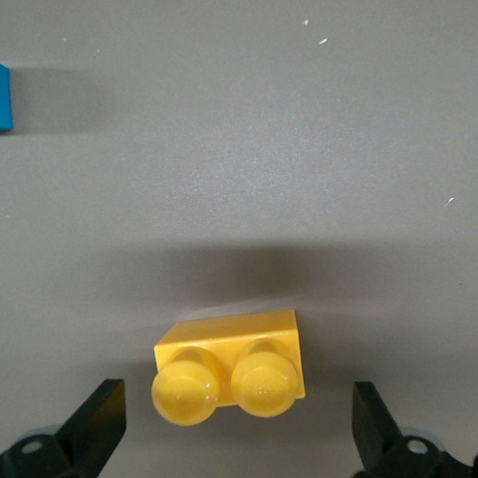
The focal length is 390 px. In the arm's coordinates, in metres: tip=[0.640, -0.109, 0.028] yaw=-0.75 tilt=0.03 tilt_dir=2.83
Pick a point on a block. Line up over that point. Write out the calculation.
Block: at (229, 366)
Going straight down, the gripper lands at: (240, 389)
Error right in the picture ≈ -0.005 m
Error up in the picture ≈ 0.009 m
Picture right, in the arm's axes = (cos(yaw), sin(yaw)) = (cos(-0.75), sin(-0.75)) = (0.732, -0.682)
Picture up, in the arm's axes = (-sin(yaw), cos(yaw)) = (0.682, 0.732)
Move = error right · picture right + error up · picture up = -0.005 · (0.732, -0.682) + 0.009 · (0.682, 0.732) = (0.002, 0.010) m
New position = tip + move = (0.640, -0.109) + (0.002, 0.010) = (0.642, -0.099) m
Length of the move = √(0.002² + 0.010²) = 0.010 m
Lined up before moving (within 0.02 m)? 0.010 < 0.02, so yes
